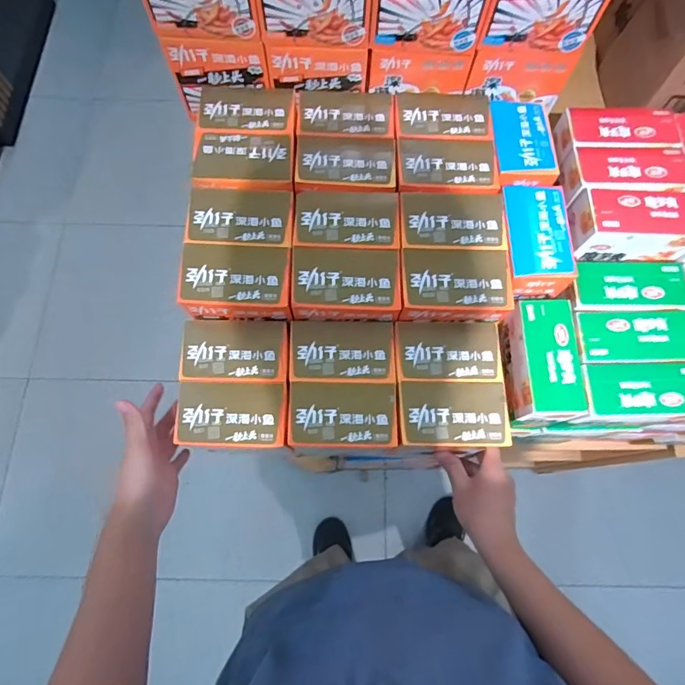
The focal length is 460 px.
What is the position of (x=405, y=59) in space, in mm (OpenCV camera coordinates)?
(74, -334, 544)

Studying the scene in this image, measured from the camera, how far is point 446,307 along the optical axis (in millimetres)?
503

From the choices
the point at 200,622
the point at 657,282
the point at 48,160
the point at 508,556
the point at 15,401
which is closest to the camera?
the point at 508,556

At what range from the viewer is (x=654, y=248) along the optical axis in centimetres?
55.5

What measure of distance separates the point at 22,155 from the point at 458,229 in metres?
2.113

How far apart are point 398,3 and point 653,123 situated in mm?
362

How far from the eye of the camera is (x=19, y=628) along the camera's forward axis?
4.789 feet

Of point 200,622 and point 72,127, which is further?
point 72,127

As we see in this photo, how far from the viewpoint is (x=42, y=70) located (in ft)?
6.403

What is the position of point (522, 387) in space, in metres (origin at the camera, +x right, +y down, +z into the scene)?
(0.209, 0.053, 0.535)

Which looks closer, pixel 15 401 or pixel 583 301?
pixel 583 301

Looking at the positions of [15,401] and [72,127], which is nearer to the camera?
[15,401]

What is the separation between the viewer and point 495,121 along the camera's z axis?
1.921ft

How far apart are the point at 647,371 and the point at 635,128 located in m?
0.309

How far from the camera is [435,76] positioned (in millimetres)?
565

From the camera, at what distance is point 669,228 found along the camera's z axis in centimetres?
53.6

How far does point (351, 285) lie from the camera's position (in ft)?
1.656

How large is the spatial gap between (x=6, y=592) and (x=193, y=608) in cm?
67.7

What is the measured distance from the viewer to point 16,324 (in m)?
1.653

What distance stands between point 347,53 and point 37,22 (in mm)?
2154

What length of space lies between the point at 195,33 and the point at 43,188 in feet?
6.219

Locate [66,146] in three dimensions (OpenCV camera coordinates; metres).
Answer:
(-1.233, -0.877, 2.065)

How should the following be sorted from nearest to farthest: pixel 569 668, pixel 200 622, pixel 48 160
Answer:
pixel 569 668
pixel 200 622
pixel 48 160
